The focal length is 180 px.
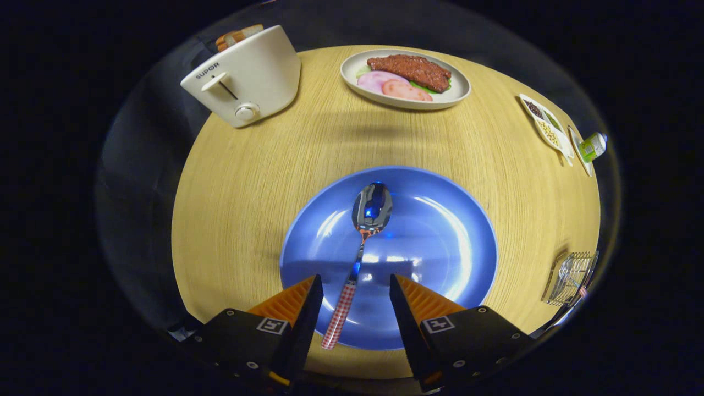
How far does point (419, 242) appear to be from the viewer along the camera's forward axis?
0.165 metres

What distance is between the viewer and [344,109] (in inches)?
8.59

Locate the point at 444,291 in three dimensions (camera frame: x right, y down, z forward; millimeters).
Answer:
(91, 103, 150)

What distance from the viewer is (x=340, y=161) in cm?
20.2

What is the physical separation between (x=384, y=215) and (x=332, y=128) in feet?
0.476

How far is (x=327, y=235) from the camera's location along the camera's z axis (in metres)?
0.177

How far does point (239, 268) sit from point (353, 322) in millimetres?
170

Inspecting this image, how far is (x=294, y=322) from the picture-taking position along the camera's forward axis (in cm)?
7.3

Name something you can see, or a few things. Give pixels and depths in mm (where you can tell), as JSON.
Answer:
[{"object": "spoon", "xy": [360, 253], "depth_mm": 164}, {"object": "round wooden bench", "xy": [247, 181], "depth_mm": 218}, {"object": "white toaster", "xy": [245, 77]}, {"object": "blue plate", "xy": [439, 231], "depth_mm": 163}, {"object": "wire cutlery holder", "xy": [572, 277]}]

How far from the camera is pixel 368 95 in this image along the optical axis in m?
0.196

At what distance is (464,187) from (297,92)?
1.006 feet

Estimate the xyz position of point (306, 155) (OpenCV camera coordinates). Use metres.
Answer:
(-0.062, -0.071, 0.210)

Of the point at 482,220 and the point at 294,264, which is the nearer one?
the point at 482,220

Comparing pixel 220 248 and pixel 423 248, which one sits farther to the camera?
pixel 220 248

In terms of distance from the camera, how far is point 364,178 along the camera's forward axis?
0.529 feet

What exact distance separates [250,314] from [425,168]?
213mm

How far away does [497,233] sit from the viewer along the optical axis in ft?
0.524
